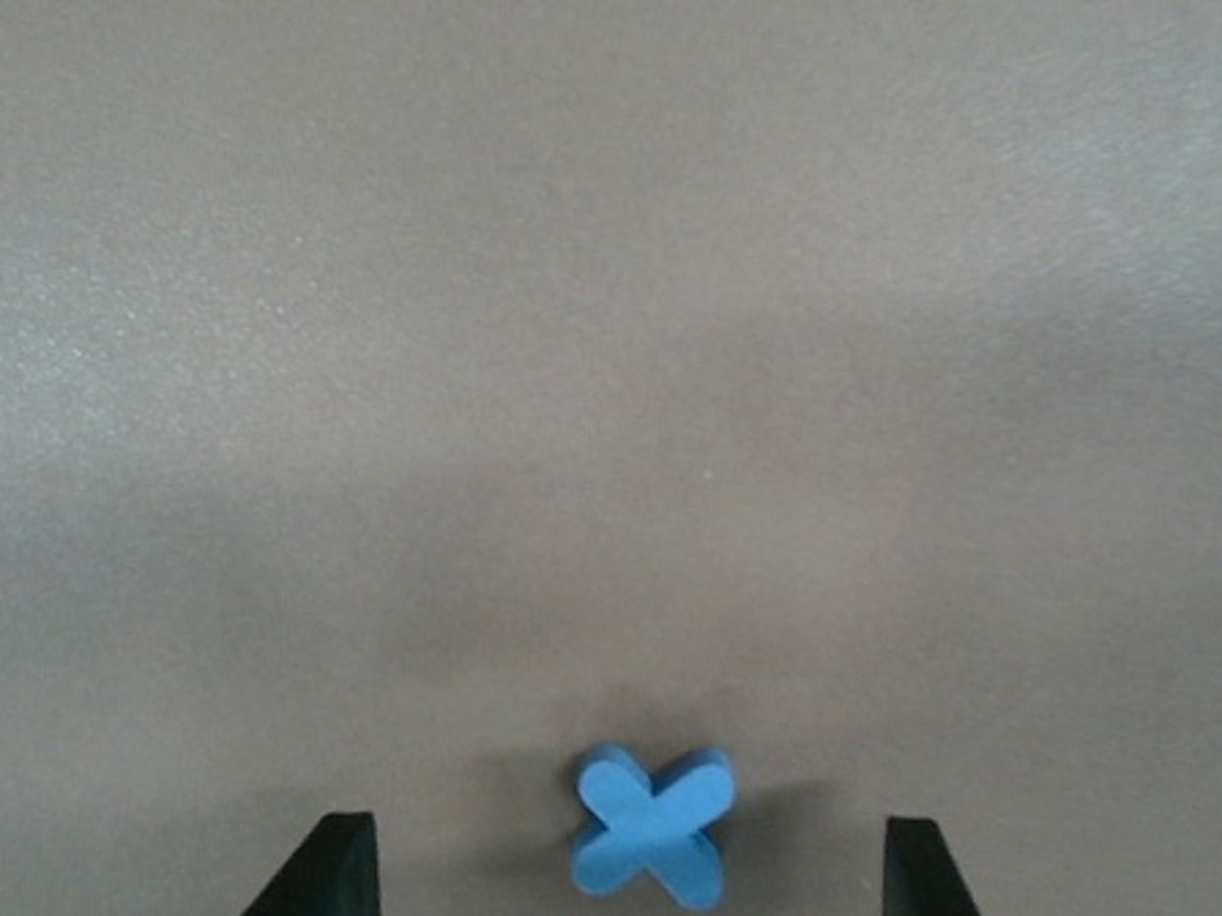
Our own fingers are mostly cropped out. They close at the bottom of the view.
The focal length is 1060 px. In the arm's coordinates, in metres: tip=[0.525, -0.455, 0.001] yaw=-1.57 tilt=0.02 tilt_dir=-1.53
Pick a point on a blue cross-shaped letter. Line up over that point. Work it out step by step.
Blue cross-shaped letter: at (652, 824)
Going straight down, the gripper lands at: (628, 888)
Gap right in the image ≈ 0.004 m
Gap up in the image ≈ 0.011 m
Image right, in the arm's axes = (cos(yaw), sin(yaw)) = (cos(-1.57), sin(-1.57)) = (0.001, -1.000)
Image up, in the arm's axes = (-sin(yaw), cos(yaw)) = (1.000, 0.001)
Move = gap right × image right + gap up × image up = 0.004 × (0.001, -1.000) + 0.011 × (1.000, 0.001) = (0.011, -0.004) m
Target = tip + move = (0.525, -0.455) + (0.011, -0.004) = (0.536, -0.459) m
Distance to move = √(0.011² + (-0.004)²) = 0.012 m
Already lined up (within 0.02 m)? 0.012 < 0.02, so yes
